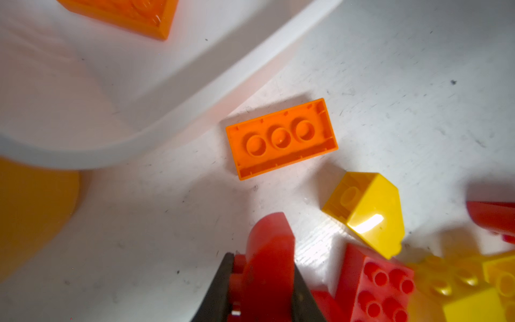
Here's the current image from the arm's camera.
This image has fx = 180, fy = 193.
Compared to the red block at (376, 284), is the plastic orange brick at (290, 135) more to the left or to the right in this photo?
Left
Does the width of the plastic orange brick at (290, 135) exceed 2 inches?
No
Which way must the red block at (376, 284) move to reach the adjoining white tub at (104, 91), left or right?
Left
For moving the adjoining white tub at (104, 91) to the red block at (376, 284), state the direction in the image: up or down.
Down
